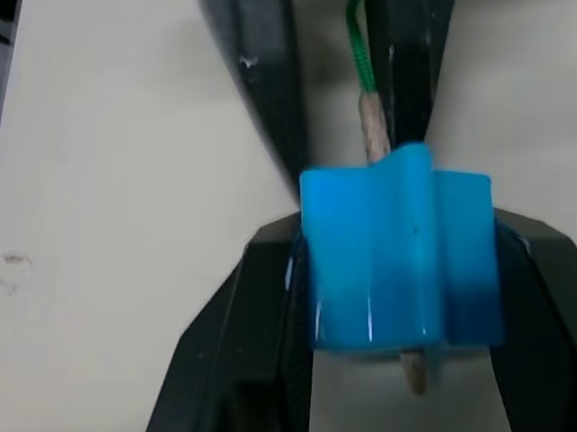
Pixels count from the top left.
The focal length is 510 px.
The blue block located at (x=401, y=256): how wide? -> Maybe 3.0 centimetres.
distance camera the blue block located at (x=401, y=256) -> Looks like 7.7 centimetres.
